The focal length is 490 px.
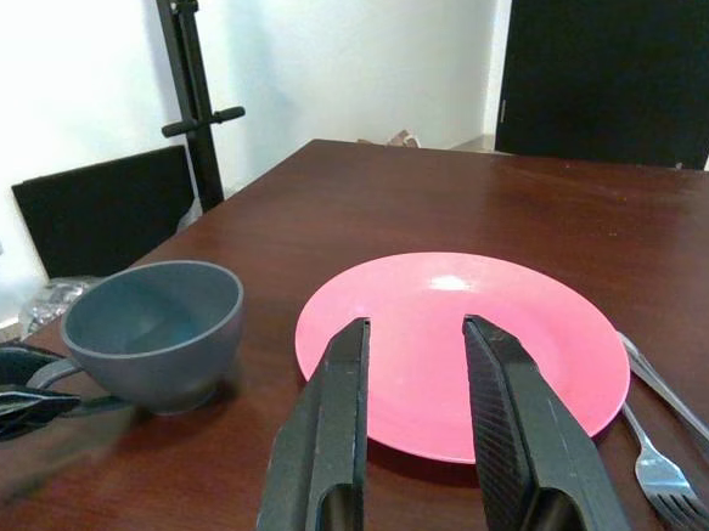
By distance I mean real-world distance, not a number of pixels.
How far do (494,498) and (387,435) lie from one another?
194 millimetres

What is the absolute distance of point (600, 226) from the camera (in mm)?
520

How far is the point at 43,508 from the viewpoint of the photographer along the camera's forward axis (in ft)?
0.81

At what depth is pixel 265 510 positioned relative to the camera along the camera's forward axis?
6.2cm

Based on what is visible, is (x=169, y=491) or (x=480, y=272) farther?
(x=480, y=272)

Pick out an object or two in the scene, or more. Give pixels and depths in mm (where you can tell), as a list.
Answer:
- cup (155, 329): 320 mm
- plate (457, 348)
- fork (667, 470): 252 mm

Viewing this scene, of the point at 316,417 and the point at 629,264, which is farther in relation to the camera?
the point at 629,264

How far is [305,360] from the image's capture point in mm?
316

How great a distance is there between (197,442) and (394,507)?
120 mm

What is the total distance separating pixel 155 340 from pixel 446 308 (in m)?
0.21

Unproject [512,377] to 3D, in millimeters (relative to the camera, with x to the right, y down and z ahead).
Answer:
(27, 19, 80)

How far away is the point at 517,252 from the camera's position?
475 mm

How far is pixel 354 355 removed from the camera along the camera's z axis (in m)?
0.09

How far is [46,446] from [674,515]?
0.34 metres

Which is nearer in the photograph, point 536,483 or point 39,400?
point 536,483

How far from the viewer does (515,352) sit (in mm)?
87

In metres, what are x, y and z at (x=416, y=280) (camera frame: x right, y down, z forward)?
(0.052, 0.012, 0.405)

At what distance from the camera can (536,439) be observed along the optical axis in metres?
0.07
